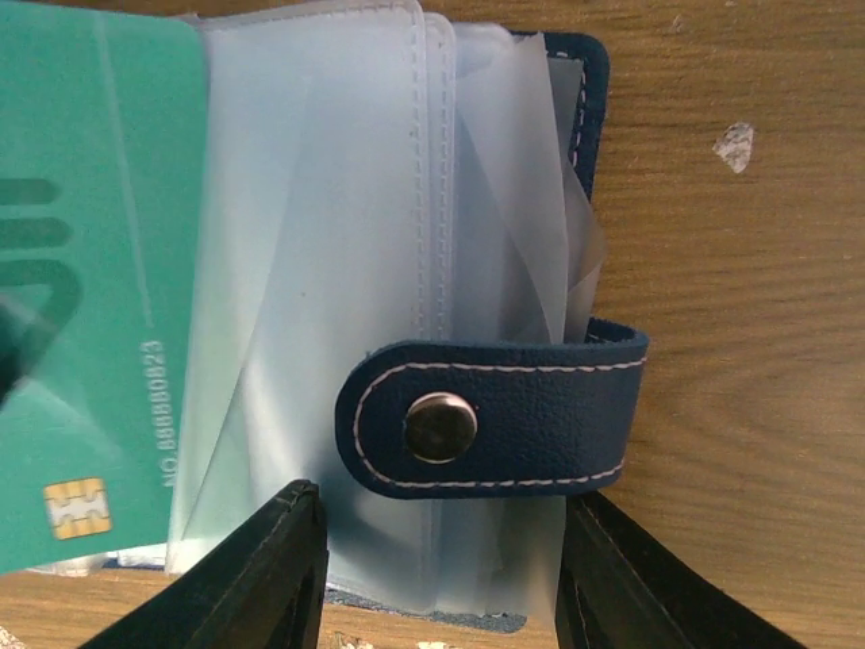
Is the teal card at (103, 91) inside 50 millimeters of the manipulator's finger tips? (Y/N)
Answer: N
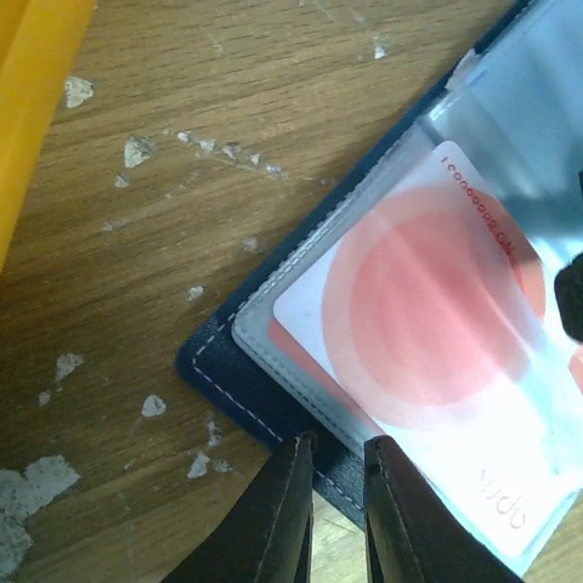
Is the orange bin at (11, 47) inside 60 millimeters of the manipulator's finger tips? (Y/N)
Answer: N
